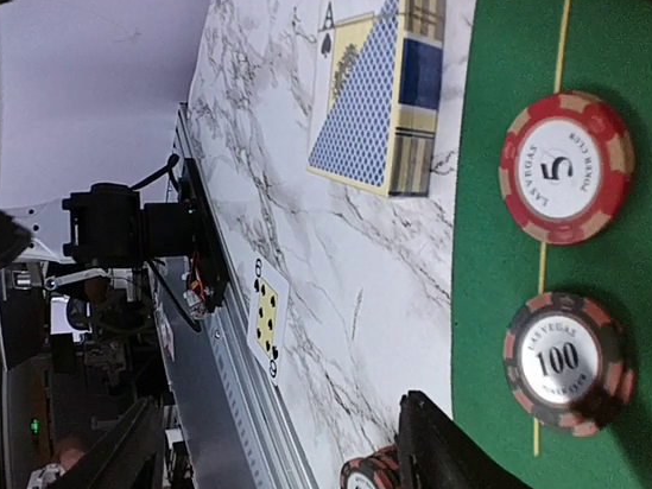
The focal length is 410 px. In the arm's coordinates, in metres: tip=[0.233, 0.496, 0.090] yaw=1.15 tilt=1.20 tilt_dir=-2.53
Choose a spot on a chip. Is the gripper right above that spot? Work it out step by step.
Chip: at (568, 159)
Going straight down, the gripper lands at: (476, 360)
Error right in the image ≈ 0.040 m
Error up in the image ≈ 0.064 m
Image right, in the arm's axes = (cos(yaw), sin(yaw)) = (cos(1.15), sin(1.15)) = (0.408, 0.913)
Image up, in the arm's axes = (-sin(yaw), cos(yaw)) = (-0.913, 0.408)
Move = error right × image right + error up × image up = 0.040 × (0.408, 0.913) + 0.064 × (-0.913, 0.408) = (-0.042, 0.063) m
Goal = tip + move = (0.233, 0.496) + (-0.042, 0.063) = (0.191, 0.559) m
Distance to move = √((-0.042)² + 0.063²) = 0.076 m
Lined up (within 0.02 m)? 0.076 ≥ 0.02, so no
